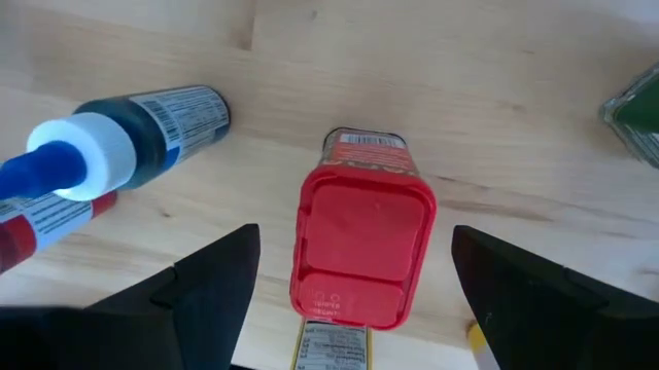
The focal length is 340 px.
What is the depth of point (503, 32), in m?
0.162
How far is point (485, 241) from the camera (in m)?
0.091
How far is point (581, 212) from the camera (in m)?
0.191
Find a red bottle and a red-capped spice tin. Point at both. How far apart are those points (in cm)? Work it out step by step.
Red bottle: pixel (42, 219), depth: about 16.6 cm
Red-capped spice tin: pixel (367, 210), depth: about 11.4 cm
Offset in the image plane: about 15.6 cm
Depth offset = 16.6 - 11.4 = 5.2 cm
Total distance = sqrt(offset in the image plane^2 + depth offset^2) = sqrt(15.6^2 + 5.2^2) = 16.4 cm
